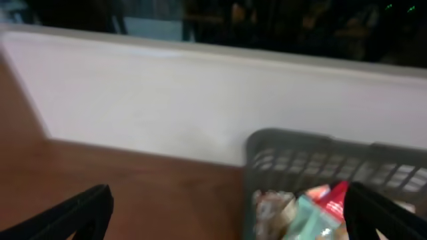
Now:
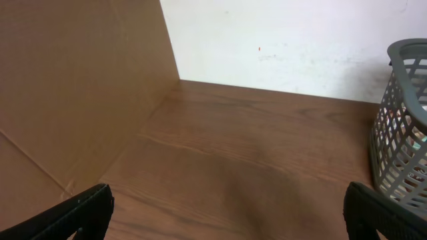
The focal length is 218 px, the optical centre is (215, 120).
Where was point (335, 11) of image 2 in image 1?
[209, 84]
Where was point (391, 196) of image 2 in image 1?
out of view
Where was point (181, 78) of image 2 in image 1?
[51, 137]
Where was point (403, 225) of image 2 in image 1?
on the gripper
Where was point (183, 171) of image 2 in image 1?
out of view
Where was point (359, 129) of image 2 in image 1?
[240, 204]
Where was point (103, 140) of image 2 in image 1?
out of view
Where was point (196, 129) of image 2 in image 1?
hidden
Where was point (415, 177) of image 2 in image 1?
out of view
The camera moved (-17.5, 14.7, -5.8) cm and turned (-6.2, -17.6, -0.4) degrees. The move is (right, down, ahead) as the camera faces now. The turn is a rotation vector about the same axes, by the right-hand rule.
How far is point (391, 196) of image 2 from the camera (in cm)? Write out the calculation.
Same point in image 1: out of view, so can't triangulate
Depth ≈ 45.4 cm
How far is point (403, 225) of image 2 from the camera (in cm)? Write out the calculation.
Same point in image 1: it moves with the camera, so can't triangulate
Depth ≈ 6.2 cm
